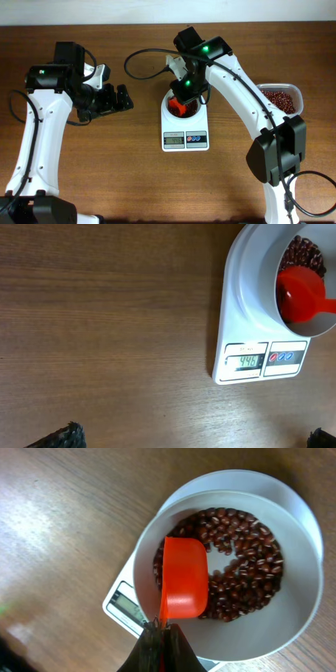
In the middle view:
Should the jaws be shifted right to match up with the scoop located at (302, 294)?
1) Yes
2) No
1) Yes
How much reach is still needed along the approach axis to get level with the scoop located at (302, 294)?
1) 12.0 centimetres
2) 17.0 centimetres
2) 17.0 centimetres
